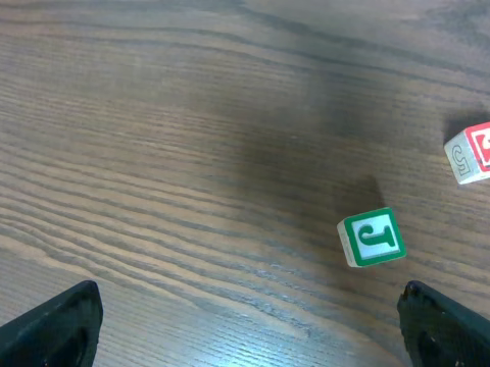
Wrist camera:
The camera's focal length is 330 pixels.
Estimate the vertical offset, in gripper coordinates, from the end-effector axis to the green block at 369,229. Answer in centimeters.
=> 3.9 cm down.
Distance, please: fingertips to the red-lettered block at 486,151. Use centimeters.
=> 18.6 cm.
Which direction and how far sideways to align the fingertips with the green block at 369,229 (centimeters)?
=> 7.3 cm to the right.
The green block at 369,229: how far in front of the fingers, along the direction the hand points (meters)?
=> 0.094 m.
